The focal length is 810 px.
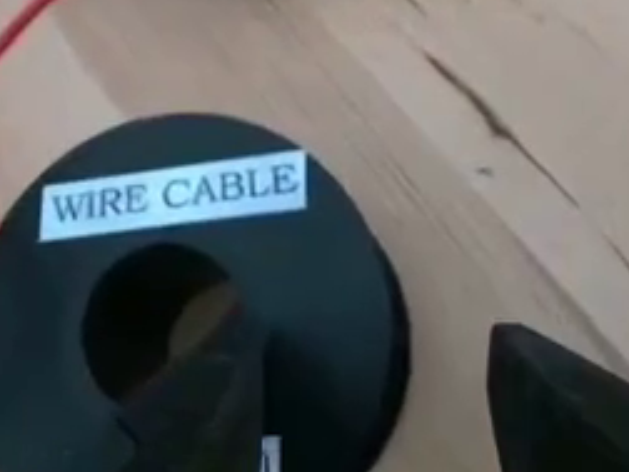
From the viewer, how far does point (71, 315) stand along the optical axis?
12.4cm

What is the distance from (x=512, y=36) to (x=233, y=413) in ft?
0.335

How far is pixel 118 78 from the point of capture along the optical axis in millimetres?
170

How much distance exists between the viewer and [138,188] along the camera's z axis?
0.412 ft

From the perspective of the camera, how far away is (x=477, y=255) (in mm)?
145

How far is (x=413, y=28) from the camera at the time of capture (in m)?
0.157

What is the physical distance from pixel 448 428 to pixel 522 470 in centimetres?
4.8

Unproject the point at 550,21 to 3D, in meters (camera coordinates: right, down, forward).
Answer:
(0.045, -0.041, 0.152)

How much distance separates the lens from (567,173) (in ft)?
0.475

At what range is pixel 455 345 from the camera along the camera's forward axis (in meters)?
0.143

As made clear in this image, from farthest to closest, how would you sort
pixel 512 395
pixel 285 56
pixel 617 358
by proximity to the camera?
pixel 285 56, pixel 617 358, pixel 512 395

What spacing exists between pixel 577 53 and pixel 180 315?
87mm

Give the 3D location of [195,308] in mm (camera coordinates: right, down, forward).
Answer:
(-21, 13, 144)

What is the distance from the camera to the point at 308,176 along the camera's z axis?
0.395ft

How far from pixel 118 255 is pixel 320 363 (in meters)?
0.036

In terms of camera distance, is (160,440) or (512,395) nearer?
(160,440)

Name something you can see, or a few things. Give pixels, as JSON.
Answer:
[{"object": "flat black spool", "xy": [183, 340]}]

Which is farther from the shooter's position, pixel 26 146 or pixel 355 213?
pixel 26 146
